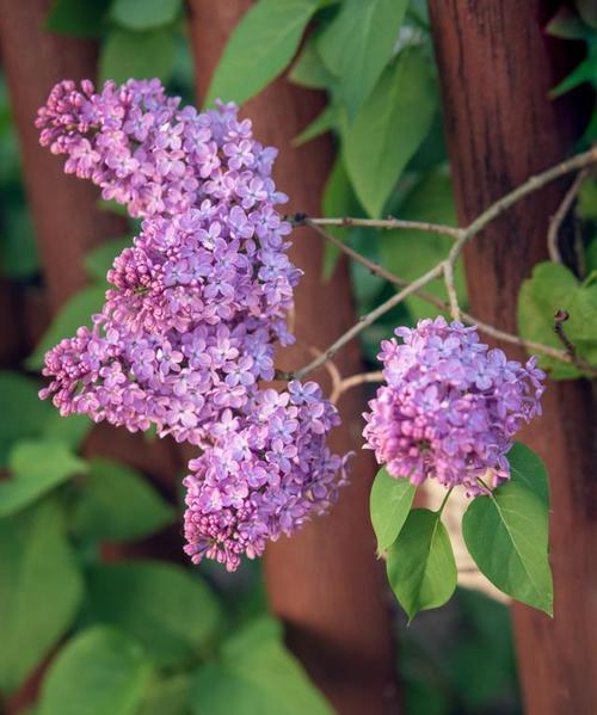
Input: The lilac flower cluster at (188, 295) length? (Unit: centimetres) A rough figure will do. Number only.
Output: 20
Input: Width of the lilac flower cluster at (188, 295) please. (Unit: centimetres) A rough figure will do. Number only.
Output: 11
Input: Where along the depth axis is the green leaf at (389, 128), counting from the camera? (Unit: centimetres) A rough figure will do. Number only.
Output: 84
